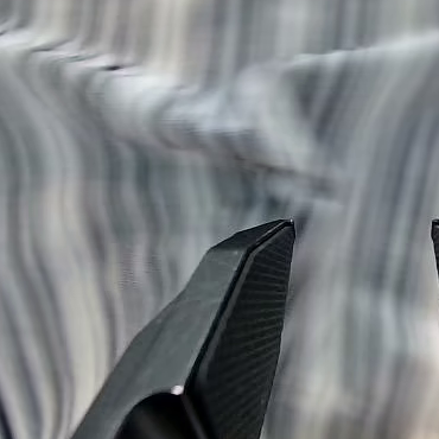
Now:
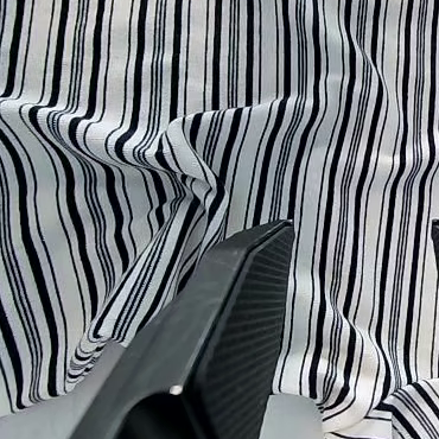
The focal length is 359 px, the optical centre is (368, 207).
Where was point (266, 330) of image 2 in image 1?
on the gripper
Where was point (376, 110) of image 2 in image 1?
moved
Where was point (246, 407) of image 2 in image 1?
on the gripper
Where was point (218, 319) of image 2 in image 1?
on the gripper
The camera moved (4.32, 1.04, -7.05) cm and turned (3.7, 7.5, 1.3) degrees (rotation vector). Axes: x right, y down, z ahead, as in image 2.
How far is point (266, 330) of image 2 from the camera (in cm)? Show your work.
Match in image 1: it moves with the camera, so can't triangulate
Depth by eye: about 7.9 cm
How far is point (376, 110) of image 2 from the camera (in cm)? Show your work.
Match in image 1: it moved, so can't triangulate
Depth by eye: about 19.2 cm
